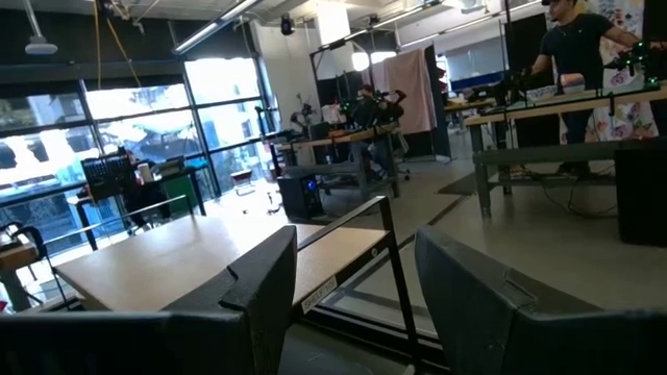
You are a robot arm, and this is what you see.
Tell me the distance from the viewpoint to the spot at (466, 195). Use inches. 125.4 in.
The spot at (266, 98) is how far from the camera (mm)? 4642 mm.
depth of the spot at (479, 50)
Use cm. 442.3 cm.
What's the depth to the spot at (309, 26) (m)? 4.726 m.
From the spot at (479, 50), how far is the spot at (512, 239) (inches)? 124.2 in.
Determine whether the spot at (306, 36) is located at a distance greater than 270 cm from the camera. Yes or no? Yes.
